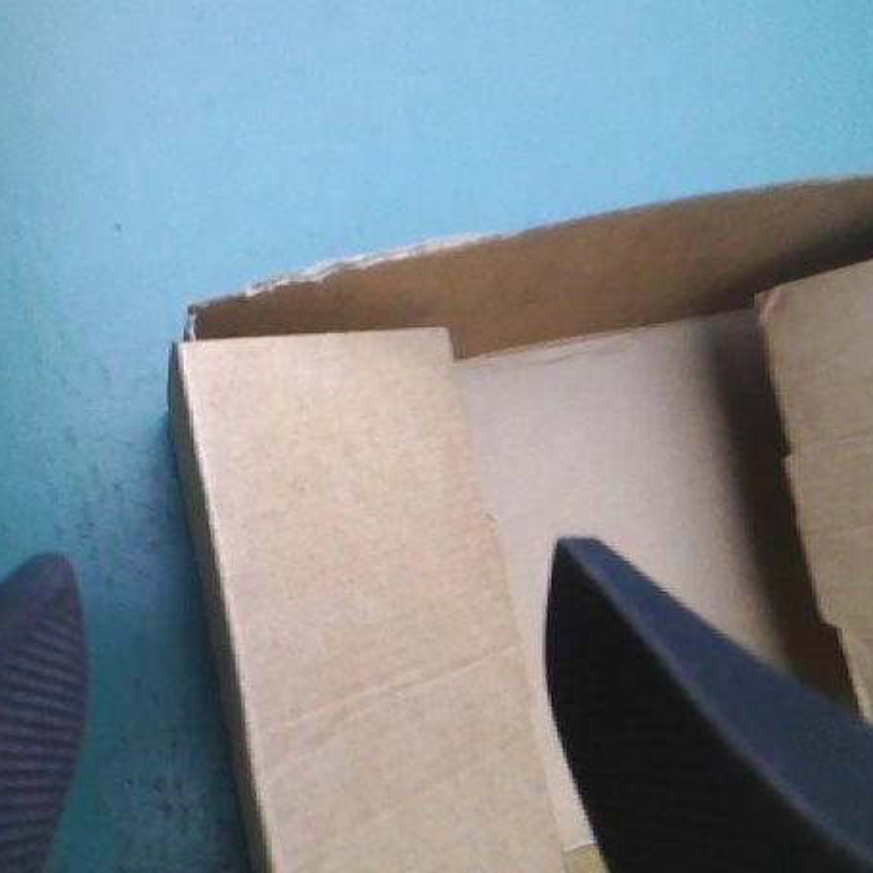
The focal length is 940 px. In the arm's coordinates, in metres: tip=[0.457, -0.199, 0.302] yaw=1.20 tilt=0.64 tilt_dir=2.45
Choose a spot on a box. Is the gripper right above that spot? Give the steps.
Box: at (533, 345)
Where the gripper would land: (166, 605)
Offset right in the image ≈ 0.141 m
Offset up in the image ≈ 0.097 m
Image right, in the arm's axes = (cos(yaw), sin(yaw)) = (cos(1.20), sin(1.20)) = (0.362, 0.932)
Image up, in the arm's axes = (-sin(yaw), cos(yaw)) = (-0.932, 0.362)
Move = offset right × image right + offset up × image up = 0.141 × (0.362, 0.932) + 0.097 × (-0.932, 0.362) = (-0.039, 0.167) m
Goal = tip + move = (0.457, -0.199) + (-0.039, 0.167) = (0.418, -0.032) m
Distance to move = √((-0.039)² + 0.167²) = 0.171 m
Lined up (within 0.02 m)? 0.171 ≥ 0.02, so no
